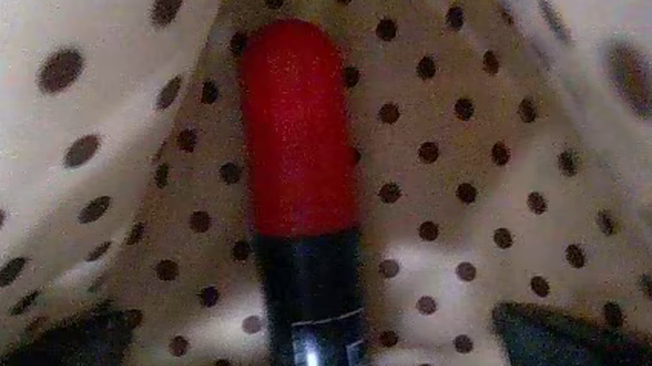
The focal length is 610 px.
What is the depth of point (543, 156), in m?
0.105
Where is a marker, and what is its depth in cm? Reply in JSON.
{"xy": [302, 196], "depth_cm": 9.8}
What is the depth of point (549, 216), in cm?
10.5
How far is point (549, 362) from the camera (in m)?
0.087
